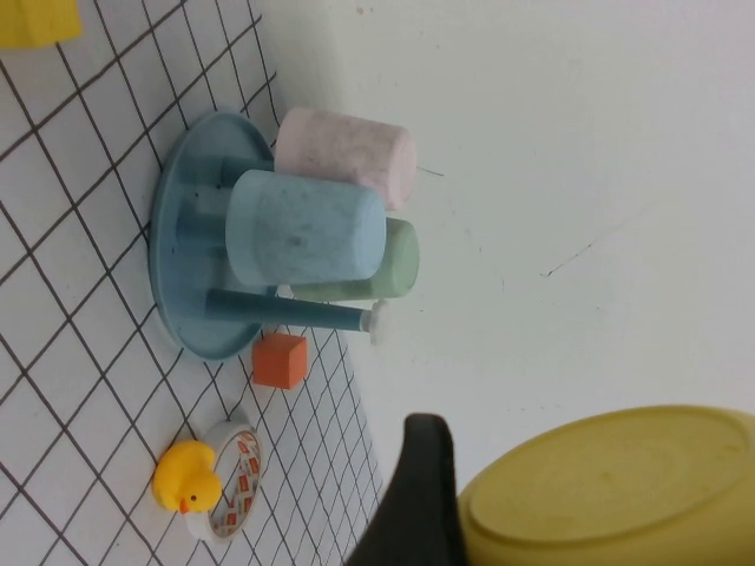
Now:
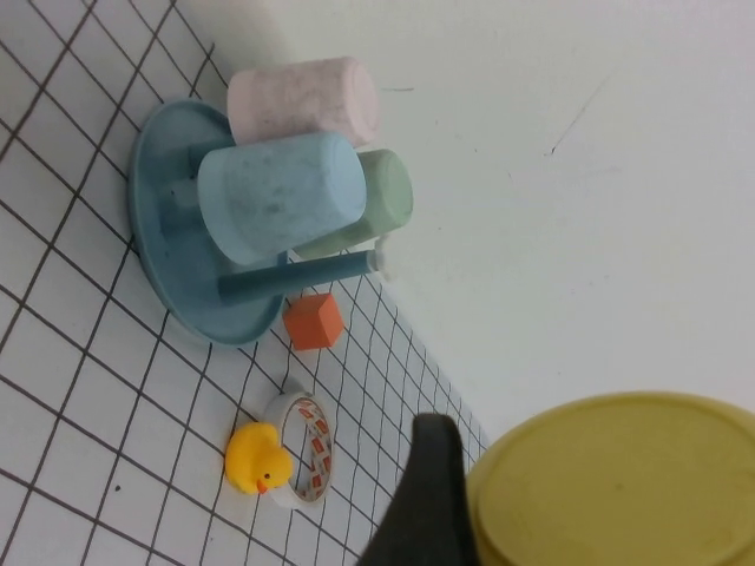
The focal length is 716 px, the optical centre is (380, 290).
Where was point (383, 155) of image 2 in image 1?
[404, 226]
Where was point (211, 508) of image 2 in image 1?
[128, 513]
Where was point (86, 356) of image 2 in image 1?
[68, 323]
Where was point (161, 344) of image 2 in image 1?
[137, 335]
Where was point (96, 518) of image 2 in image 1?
[21, 485]
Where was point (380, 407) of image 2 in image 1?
[309, 464]
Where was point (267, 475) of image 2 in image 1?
[193, 497]
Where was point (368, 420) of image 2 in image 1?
[295, 473]
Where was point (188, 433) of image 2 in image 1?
[132, 430]
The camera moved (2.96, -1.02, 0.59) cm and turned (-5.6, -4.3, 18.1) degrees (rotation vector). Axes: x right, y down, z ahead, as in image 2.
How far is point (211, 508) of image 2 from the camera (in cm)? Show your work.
Same point in image 1: (128, 513)
Lens distortion: small
With the camera's turn undone = (128, 513) rotated by (5.6, 4.3, -18.1) degrees = (259, 491)
Parallax in x = 259 − 211 = 48 px
Pixels from centre = 259 − 380 = -121 px
Depth = (focal length × move right − pixels from centre × move ahead) ÷ parallax = (716 × 2.96 − (-121) × 0.59) ÷ 48 = (2119.36 − (-71.39)) ÷ 48 = 2190.75 ÷ 48 = 45.6 cm
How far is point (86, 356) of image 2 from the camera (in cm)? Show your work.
Same point in image 1: (68, 323)
Lens distortion: small
With the camera's turn undone = (68, 323) rotated by (5.6, 4.3, -18.1) degrees = (145, 338)
Parallax in x = 145 − 86 = 59 px
Pixels from centre = 145 − 380 = -235 px
Depth = (focal length × move right − pixels from centre × move ahead) ÷ parallax = (716 × 2.96 − (-235) × 0.59) ÷ 59 = (2119.36 − (-138.65)) ÷ 59 = 2258.01 ÷ 59 = 38.3 cm
